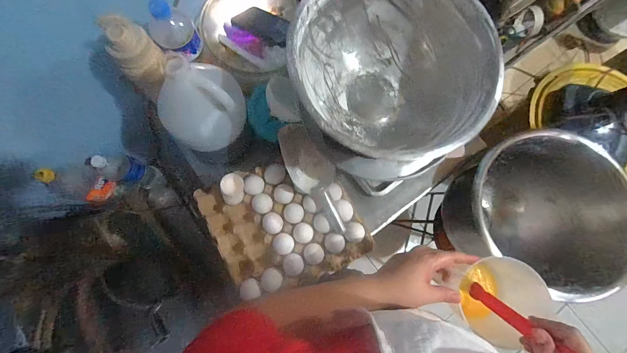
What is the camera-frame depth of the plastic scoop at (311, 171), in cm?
60.0
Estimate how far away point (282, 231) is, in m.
0.58
